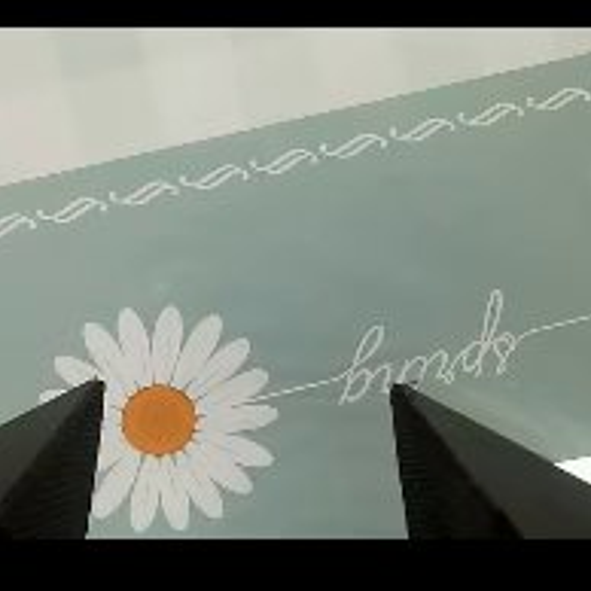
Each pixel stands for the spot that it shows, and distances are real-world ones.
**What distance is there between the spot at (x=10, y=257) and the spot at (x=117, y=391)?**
8.4 centimeters or so.

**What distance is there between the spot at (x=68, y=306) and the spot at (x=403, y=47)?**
20.5 centimeters or so.

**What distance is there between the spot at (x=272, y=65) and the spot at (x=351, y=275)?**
11.0 centimeters or so.

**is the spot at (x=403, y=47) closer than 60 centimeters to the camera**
Yes

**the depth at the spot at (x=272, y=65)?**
34.7 centimeters or so.

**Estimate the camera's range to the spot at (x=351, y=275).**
I'd say 37.3 centimeters.

